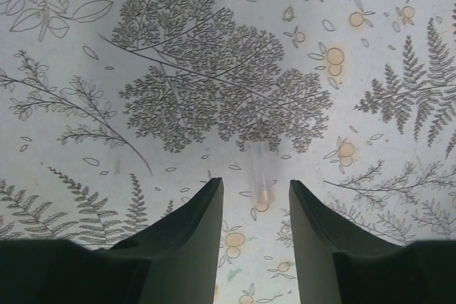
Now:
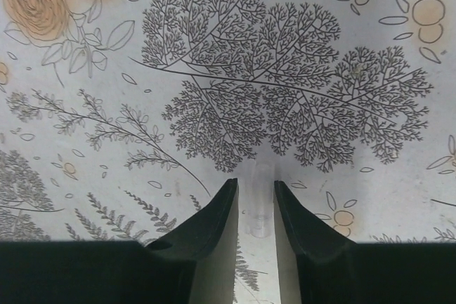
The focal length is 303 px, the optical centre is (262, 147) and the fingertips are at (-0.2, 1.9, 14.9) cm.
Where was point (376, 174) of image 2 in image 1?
[292, 160]
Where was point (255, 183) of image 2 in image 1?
[197, 163]
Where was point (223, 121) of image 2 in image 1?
[180, 107]
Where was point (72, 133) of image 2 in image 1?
out of view
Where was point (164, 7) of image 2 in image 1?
[148, 0]
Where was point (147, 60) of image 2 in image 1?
[117, 39]
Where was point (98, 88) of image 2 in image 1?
[46, 54]
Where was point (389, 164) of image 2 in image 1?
[301, 154]
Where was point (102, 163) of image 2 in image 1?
[25, 134]
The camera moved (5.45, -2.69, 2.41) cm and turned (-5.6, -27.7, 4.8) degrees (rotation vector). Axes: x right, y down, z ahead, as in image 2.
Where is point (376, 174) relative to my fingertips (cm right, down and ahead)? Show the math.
Match in image 1: (292, 160)
Lens distortion: small
With the camera's turn undone = (292, 160) rotated by (5.6, 27.7, -4.8) degrees = (461, 119)
Disparity in x = 461 - 376 = 85 px
Pixels from centre = 461 - 262 = 199 px
Depth = (focal length * move right - pixels from centre * move ahead) / disparity = (303 * 5.45 - 199 * 2.41) / 85 = (1651.35 - 479.59) / 85 = 1171.76 / 85 = 13.8 cm
Right of the camera = (x - centre x) * depth / focal length = (376 - 262) * 13.8 / 303 = 5.2 cm
Down from the camera = (y - centre y) * depth / focal length = (174 - 147) * 13.8 / 303 = 1.2 cm
From the fingertips = (right, down, depth) - fingertips = (5.2, 1.2, 13.8) - (-0.2, 1.9, 14.9) = (5.4, -0.7, -1.1) cm
Between the fingers? no
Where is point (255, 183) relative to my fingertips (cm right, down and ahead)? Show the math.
Match in image 1: (197, 163)
Lens distortion: small
With the camera's turn undone = (197, 163) rotated by (5.6, 27.7, -4.8) degrees = (347, 132)
Disparity in x = 347 - 255 = 92 px
Pixels from centre = 347 - 262 = 85 px
Depth = (focal length * move right - pixels from centre * move ahead) / disparity = (303 * 5.45 - 85 * 2.41) / 92 = (1651.35 - 204.85) / 92 = 1446.5 / 92 = 15.7 cm
Right of the camera = (x - centre x) * depth / focal length = (255 - 262) * 15.7 / 303 = -0.4 cm
Down from the camera = (y - centre y) * depth / focal length = (183 - 147) * 15.7 / 303 = 1.9 cm
From the fingertips = (right, down, depth) - fingertips = (-0.4, 1.9, 15.7) - (-0.2, 1.9, 14.9) = (-0.2, 0.0, 0.8) cm
Between the fingers? maybe
